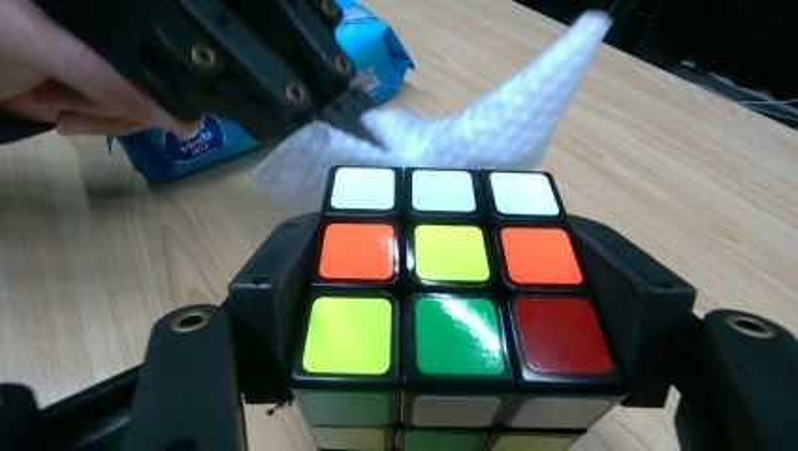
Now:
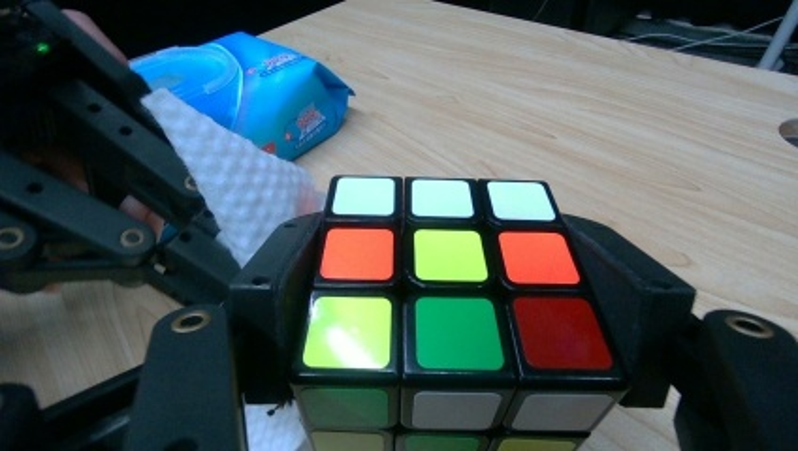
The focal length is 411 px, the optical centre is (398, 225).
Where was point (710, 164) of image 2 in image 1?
[752, 219]
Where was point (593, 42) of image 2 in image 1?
[654, 74]
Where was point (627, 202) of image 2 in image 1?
[665, 236]
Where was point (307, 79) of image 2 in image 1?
[374, 41]
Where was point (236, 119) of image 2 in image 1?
hidden
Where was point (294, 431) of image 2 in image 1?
hidden
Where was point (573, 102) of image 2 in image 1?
[625, 128]
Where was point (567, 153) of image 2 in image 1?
[613, 175]
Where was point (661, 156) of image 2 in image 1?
[705, 201]
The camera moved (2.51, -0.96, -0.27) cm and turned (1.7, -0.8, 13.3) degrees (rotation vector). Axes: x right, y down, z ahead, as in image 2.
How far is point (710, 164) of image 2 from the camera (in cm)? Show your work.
In image 1: (752, 219)
Lens distortion: small
Corrected for the turn = (752, 219) rotated by (-1.7, 0.8, -13.3) degrees = (751, 148)
Parallax in x = 751 − 710 = 41 px
Pixels from centre = 751 − 398 = 353 px
Depth = (focal length × move right − pixels from centre × move ahead) ÷ parallax = (411 × 2.51 − 353 × (-0.27)) ÷ 41 = (1031.61 − (-95.31)) ÷ 41 = 1126.92 ÷ 41 = 27.5 cm
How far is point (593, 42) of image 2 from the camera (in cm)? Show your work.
In image 1: (654, 74)
Lens distortion: small
Corrected for the turn = (654, 74) rotated by (-1.7, 0.8, -13.3) degrees = (619, 31)
Parallax in x = 619 − 593 = 26 px
Pixels from centre = 619 − 398 = 221 px
Depth = (focal length × move right − pixels from centre × move ahead) ÷ parallax = (411 × 2.51 − 221 × (-0.27)) ÷ 26 = (1031.61 − (-59.67)) ÷ 26 = 1091.28 ÷ 26 = 42.0 cm
